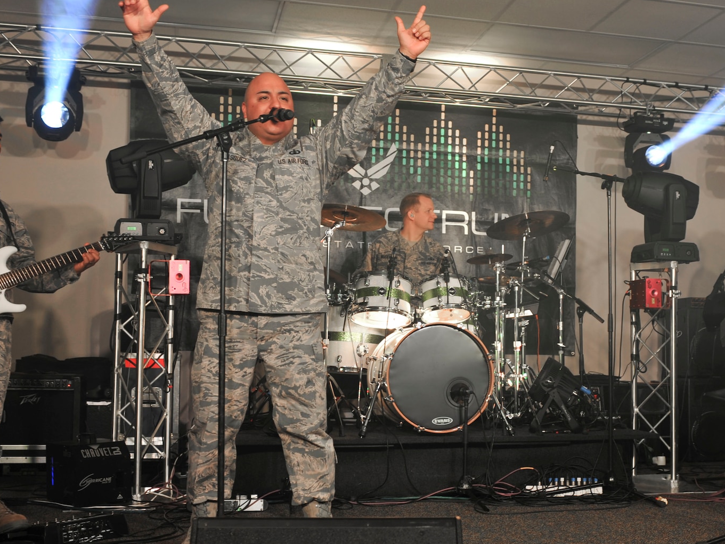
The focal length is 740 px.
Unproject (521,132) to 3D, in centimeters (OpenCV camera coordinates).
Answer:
(156, -136, 724)

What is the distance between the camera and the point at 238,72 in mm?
6209

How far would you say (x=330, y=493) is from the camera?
120 inches

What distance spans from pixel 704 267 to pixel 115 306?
18.6 feet

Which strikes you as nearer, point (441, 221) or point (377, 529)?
point (377, 529)

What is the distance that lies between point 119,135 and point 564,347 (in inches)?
170

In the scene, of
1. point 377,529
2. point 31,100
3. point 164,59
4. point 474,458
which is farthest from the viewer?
point 31,100

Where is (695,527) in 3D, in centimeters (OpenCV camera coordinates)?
(166, 127, 357)

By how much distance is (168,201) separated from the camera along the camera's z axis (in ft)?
21.9

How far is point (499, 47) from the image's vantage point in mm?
6762

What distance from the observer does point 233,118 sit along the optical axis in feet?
22.3

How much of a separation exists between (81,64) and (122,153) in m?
3.73

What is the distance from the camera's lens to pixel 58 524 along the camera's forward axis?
3.14m

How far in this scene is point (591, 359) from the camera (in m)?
7.19

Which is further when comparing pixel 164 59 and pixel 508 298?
pixel 508 298

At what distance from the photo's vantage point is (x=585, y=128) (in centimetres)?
748

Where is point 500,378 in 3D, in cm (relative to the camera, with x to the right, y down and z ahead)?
(99, 76, 526)

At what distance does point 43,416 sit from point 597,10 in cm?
517

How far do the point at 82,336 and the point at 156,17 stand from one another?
4.25 m

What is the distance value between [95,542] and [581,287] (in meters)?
5.33

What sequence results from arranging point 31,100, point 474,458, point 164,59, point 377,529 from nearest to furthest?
point 377,529, point 164,59, point 474,458, point 31,100

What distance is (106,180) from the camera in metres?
6.74

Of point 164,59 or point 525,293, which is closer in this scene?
point 164,59
